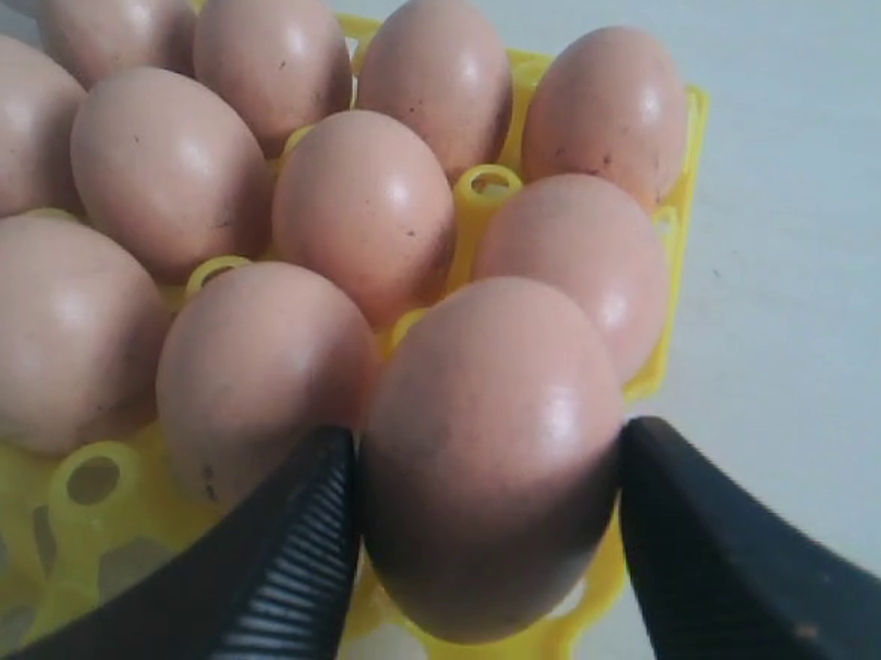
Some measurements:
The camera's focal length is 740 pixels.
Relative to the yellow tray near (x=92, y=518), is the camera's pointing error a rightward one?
Yes.
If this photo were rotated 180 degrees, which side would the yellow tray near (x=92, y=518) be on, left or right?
Right.
